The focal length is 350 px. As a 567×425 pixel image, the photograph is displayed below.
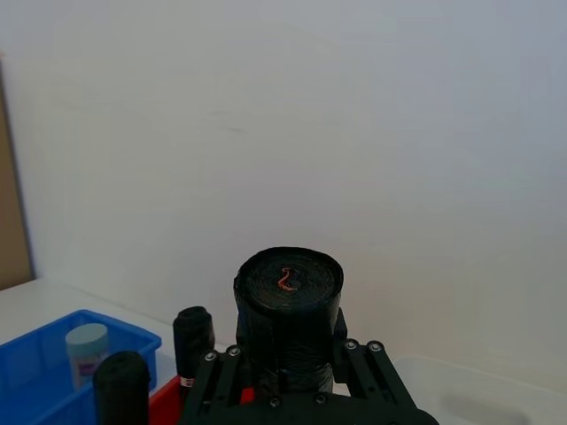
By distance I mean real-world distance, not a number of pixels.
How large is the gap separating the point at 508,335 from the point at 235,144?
1.325 feet

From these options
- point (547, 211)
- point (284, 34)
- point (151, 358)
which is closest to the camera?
point (547, 211)

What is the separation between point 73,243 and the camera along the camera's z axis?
2.399 ft

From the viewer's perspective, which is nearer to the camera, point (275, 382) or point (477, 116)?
point (275, 382)

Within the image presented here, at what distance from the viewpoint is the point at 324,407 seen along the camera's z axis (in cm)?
10.9

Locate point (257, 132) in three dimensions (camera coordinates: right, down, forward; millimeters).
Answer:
(-34, -109, 473)

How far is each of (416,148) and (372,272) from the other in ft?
0.52

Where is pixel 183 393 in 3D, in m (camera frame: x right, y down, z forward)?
(-0.105, 0.194, 0.371)

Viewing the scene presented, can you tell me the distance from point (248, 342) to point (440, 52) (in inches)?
13.85

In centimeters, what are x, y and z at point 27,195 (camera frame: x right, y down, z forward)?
(-56.9, -4.0, 77.4)

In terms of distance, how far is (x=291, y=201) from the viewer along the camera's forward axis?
467 millimetres

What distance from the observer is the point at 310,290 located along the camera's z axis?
13.6cm

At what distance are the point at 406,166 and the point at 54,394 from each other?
0.54 meters

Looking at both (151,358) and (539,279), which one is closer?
(539,279)

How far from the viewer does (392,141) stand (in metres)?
0.39

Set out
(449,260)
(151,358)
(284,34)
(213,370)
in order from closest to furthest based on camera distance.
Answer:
(213,370)
(449,260)
(284,34)
(151,358)

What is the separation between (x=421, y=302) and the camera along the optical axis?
1.347ft

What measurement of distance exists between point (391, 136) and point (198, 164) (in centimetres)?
28.6

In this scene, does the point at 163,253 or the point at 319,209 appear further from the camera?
the point at 163,253

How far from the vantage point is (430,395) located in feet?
1.22

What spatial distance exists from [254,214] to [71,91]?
43.3 cm

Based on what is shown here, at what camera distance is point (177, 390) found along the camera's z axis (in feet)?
1.29

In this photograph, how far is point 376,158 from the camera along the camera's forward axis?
1.326ft
